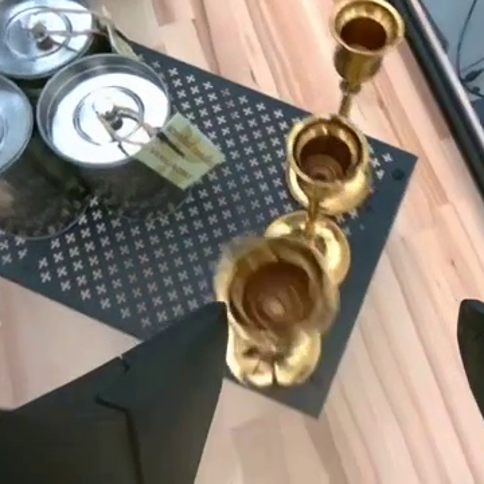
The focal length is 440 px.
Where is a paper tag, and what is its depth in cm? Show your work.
Pixel: (180, 155)
Edges: (161, 175), (202, 134)
Span in the image = sqrt((202 - 161)**2 + (175 - 134)**2) = 58 px
Physical span ~ 3.6 cm
Distance from the camera = focal length * physical span / span in the image = 440 * 3.6 / 58 = 27.3 cm
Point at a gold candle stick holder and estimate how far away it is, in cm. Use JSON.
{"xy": [327, 145], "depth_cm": 18.6}
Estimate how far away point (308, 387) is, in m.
0.301
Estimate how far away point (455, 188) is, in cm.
50.3
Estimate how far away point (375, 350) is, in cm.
44.5
